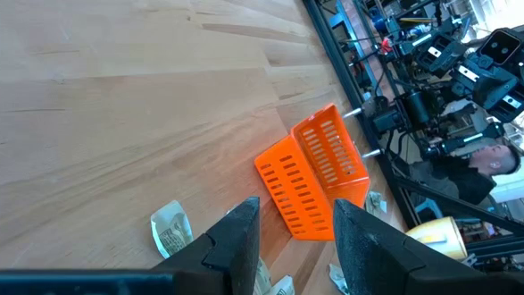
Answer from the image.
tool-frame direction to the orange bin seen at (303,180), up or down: down
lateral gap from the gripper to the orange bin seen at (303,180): right: 0.5 inches
